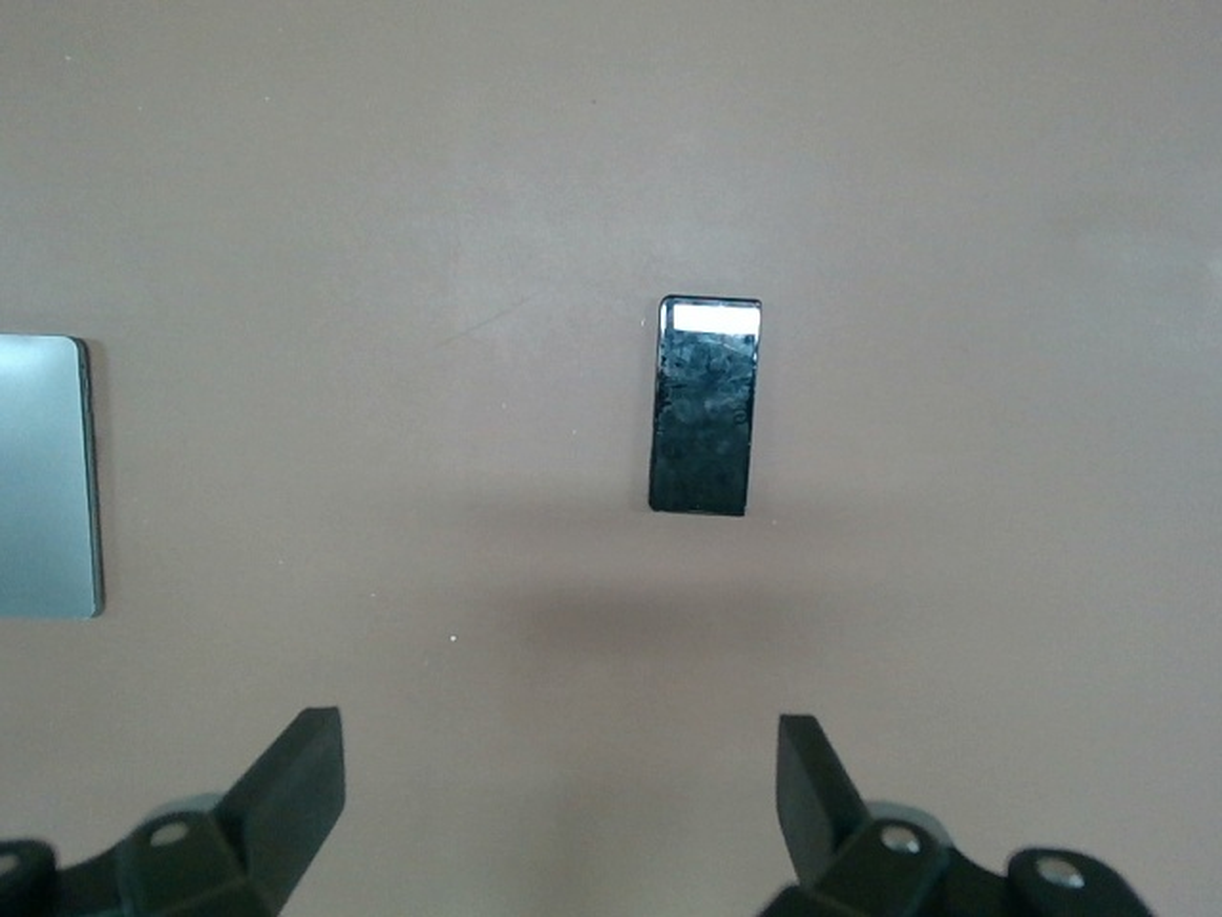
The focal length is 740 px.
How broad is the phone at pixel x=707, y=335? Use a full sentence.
From the image, the width of the phone at pixel x=707, y=335 is estimated at 7.0 centimeters.
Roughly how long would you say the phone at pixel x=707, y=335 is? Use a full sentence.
Based on the photo, the length of the phone at pixel x=707, y=335 is estimated at 15.6 centimeters.
